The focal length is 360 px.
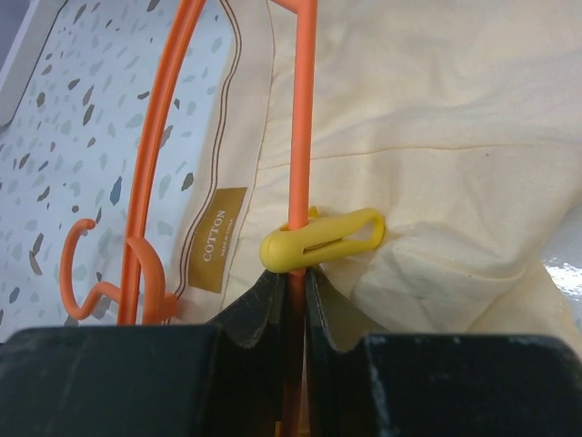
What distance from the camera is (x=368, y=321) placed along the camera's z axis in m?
0.083

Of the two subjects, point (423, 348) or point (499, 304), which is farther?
point (499, 304)

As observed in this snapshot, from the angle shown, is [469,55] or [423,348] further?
[469,55]

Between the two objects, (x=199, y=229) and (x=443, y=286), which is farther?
(x=199, y=229)

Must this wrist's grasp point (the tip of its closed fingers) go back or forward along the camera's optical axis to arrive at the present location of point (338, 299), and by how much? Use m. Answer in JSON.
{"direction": "back", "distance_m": 0.052}

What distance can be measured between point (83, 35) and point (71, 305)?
0.289 metres

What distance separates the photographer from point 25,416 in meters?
0.029

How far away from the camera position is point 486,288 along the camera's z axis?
0.327 ft

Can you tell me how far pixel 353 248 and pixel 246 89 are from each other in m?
0.133

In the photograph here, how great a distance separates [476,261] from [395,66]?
0.348ft

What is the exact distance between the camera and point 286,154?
0.600ft

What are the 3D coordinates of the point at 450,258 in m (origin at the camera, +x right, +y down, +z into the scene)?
(0.044, 0.010, 0.104)

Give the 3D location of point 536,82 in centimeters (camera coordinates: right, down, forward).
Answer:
(8.7, -5.2, 13.0)

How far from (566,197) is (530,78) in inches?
2.32

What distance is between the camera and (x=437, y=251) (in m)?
0.107

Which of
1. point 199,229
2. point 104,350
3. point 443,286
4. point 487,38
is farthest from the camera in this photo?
point 199,229

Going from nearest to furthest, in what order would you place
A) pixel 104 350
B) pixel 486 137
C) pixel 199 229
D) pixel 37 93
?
pixel 104 350 < pixel 486 137 < pixel 199 229 < pixel 37 93

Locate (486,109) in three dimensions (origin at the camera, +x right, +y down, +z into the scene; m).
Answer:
(0.071, -0.043, 0.133)

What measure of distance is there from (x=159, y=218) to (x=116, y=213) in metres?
0.047

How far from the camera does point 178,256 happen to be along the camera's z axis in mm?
208

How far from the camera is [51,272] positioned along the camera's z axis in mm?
274

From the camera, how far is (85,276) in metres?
0.250

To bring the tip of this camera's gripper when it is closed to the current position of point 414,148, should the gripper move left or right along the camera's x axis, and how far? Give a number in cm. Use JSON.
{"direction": "right", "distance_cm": 4.8}

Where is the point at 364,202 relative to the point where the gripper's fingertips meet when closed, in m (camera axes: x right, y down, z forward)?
(0.029, -0.027, 0.002)

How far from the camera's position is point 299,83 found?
119 millimetres

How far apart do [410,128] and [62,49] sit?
404mm

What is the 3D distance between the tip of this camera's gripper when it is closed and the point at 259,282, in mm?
39
